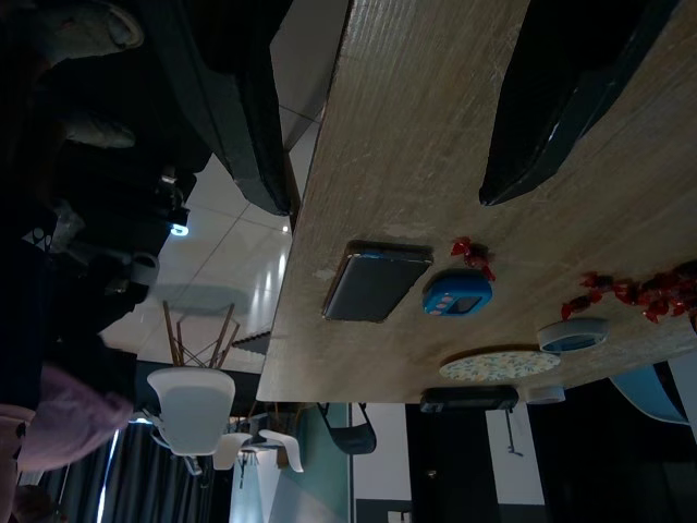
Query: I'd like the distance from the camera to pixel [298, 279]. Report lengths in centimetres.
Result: I'd say 41.9 centimetres.
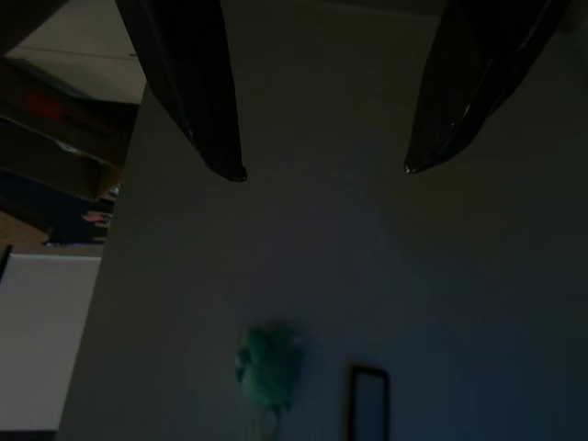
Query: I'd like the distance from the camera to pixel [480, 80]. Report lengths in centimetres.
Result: I'd say 7.0 centimetres.
